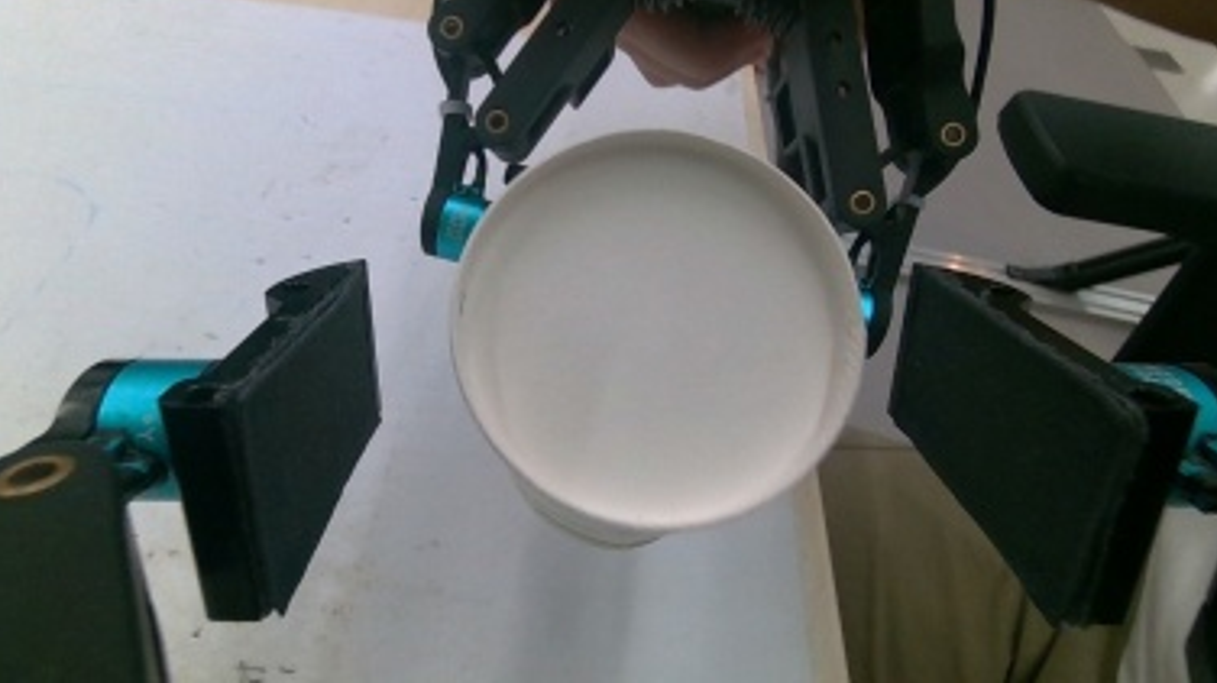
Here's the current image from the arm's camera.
(1) Does the paper cup at (655,322) fit in 4 in of space side to side? True or false?
Solution: true
